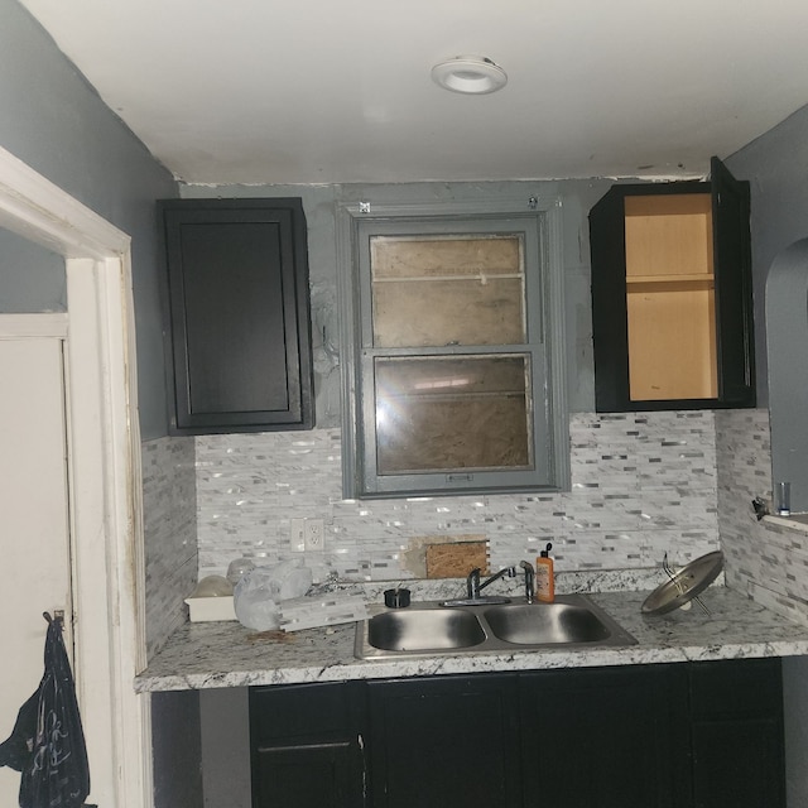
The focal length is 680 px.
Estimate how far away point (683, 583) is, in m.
2.361
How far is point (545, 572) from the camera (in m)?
2.543
